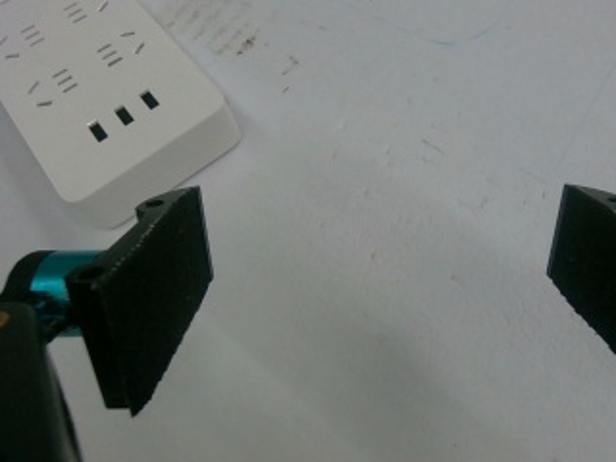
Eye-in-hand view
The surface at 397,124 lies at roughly 22.2 centimetres from the camera.
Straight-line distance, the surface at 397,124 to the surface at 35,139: 17.7 centimetres.
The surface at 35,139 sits 20.8 centimetres from the camera.
